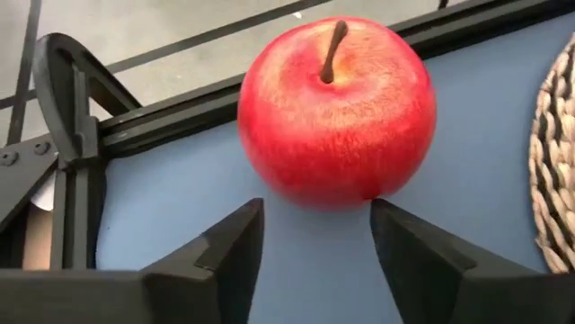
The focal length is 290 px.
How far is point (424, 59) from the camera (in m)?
0.187
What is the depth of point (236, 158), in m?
0.176
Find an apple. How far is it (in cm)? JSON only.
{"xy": [336, 104], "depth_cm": 9.3}
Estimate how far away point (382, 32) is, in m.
0.105
